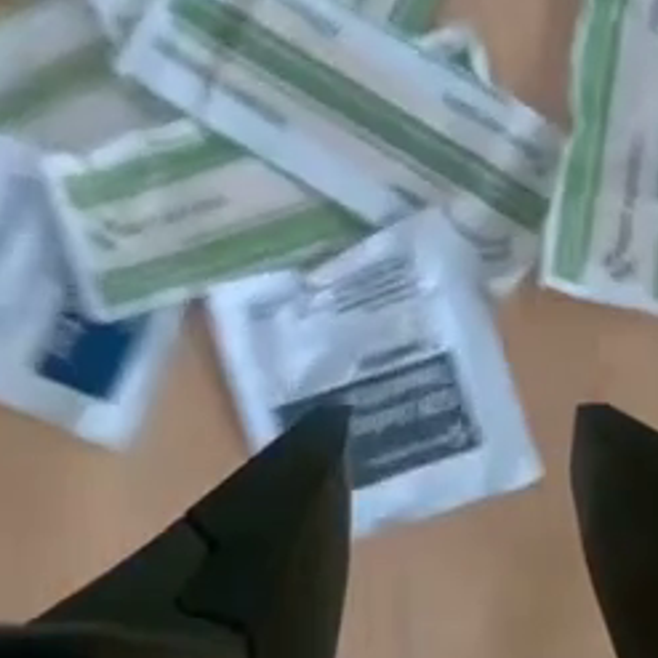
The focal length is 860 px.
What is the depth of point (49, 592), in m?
0.169
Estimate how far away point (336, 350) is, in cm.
16.7
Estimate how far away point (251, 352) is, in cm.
16.8
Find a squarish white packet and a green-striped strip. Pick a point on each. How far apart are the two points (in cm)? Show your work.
Squarish white packet: at (374, 366), depth ≈ 16.6 cm
Green-striped strip: at (334, 105), depth ≈ 17.0 cm
Offset in the image plane ≈ 5.2 cm
Depth offset = 17.0 − 16.6 = 0.4 cm
Distance = √(offset in the image plane² + depth offset²) = √(5.2² + 0.4²) = 5.2 cm
